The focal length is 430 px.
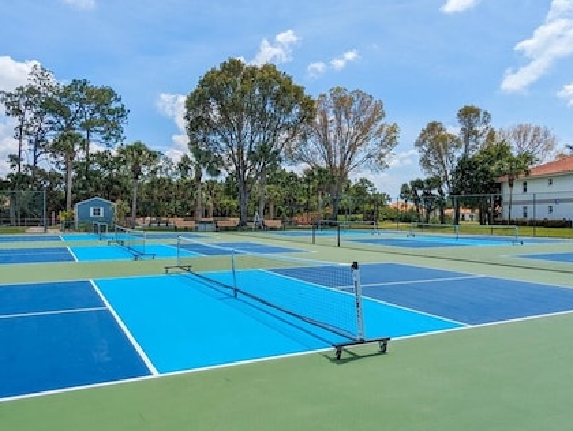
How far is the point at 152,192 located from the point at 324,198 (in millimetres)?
21285

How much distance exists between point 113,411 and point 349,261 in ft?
40.1

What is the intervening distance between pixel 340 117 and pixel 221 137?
43.9ft

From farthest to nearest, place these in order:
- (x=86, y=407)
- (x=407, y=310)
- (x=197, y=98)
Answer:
(x=197, y=98) → (x=407, y=310) → (x=86, y=407)

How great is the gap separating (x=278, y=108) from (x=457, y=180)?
23.6 metres

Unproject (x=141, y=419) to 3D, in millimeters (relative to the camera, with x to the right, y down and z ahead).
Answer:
(-1185, 1658, 3403)

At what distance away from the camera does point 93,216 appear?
3399 centimetres

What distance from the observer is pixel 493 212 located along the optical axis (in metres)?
44.9

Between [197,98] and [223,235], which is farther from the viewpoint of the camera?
[197,98]

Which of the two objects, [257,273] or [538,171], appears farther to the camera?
[538,171]

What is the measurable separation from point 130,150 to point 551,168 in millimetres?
42488

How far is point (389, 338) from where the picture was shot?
220 inches

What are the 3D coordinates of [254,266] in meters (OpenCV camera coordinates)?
(-1.01, 1.54, 13.05)

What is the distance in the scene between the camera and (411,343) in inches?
230

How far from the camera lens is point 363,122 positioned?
45.4 m

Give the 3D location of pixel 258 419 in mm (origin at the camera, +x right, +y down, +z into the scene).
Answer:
(-237, 1648, 3504)

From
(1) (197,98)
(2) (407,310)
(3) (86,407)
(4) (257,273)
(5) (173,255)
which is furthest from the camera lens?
(1) (197,98)

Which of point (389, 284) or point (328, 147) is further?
point (328, 147)

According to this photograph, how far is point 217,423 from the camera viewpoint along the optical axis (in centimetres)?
339

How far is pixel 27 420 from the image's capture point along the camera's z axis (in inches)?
129

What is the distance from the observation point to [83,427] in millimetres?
3214

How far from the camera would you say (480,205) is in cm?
4761

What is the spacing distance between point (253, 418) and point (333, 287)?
6.43 metres
